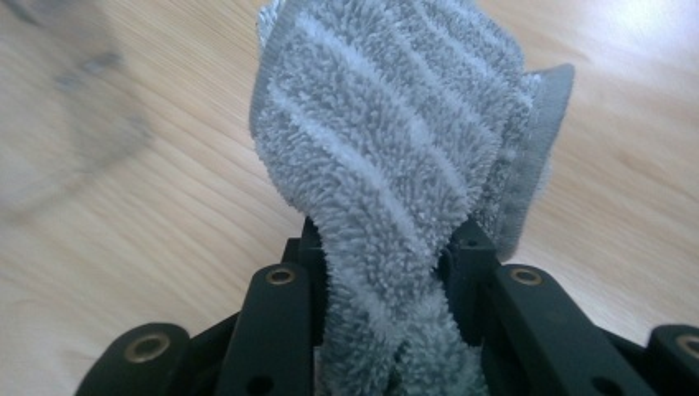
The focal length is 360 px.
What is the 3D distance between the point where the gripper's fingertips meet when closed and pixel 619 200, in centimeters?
13.6

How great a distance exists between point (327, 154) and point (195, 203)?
139mm

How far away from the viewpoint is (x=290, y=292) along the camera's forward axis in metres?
0.068

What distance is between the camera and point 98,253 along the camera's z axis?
18.6 cm

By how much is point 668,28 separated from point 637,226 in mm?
130

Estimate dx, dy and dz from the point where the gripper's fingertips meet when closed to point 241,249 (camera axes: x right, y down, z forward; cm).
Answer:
(-6.3, 2.0, 6.7)

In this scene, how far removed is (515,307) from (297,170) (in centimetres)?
5.0

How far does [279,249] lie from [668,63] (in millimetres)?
237

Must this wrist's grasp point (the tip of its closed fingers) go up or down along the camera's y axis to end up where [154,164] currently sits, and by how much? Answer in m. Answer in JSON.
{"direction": "up", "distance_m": 0.026}

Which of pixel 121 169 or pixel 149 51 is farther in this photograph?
pixel 149 51

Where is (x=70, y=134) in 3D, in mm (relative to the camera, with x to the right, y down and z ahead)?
(-171, -39, 218)

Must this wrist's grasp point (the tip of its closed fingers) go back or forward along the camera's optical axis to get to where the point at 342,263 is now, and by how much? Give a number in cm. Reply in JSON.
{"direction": "back", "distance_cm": 3.5}

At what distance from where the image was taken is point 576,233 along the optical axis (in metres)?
0.169

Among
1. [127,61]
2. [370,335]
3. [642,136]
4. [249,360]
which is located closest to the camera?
[249,360]

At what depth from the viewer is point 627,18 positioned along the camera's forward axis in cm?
21.5

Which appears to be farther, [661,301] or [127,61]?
[127,61]

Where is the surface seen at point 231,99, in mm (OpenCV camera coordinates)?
(-71, -59, 217)

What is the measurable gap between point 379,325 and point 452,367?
0.018 metres

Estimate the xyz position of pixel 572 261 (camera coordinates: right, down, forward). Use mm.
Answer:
(103, 30, 164)

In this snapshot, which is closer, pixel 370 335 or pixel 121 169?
pixel 370 335

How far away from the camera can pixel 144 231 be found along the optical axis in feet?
0.618

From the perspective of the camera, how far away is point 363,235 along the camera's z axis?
77 millimetres

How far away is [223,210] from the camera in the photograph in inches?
7.44

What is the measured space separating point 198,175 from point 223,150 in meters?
0.019

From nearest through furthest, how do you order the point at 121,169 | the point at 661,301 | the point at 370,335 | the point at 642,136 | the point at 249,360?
1. the point at 249,360
2. the point at 370,335
3. the point at 661,301
4. the point at 642,136
5. the point at 121,169

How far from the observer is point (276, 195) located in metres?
0.189

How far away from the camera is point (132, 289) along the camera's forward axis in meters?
0.177
